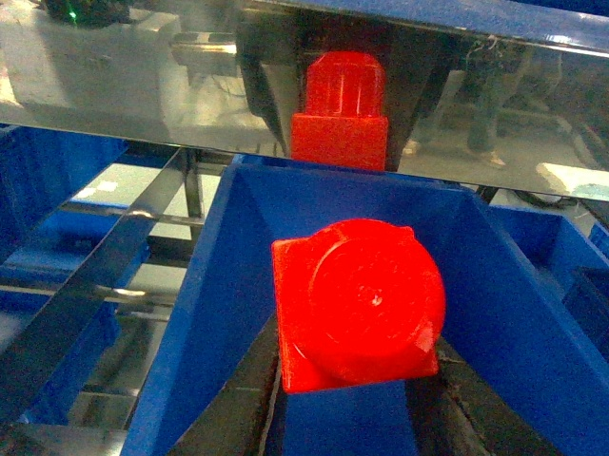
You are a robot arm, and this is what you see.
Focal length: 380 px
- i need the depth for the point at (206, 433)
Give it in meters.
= 0.061
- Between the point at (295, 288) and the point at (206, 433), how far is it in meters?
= 0.028
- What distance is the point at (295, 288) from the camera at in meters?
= 0.071
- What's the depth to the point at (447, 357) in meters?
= 0.073
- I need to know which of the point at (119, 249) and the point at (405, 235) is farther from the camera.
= point at (119, 249)
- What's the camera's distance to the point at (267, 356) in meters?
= 0.071
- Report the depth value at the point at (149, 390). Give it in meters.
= 0.236
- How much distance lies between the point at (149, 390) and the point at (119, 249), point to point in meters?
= 0.423
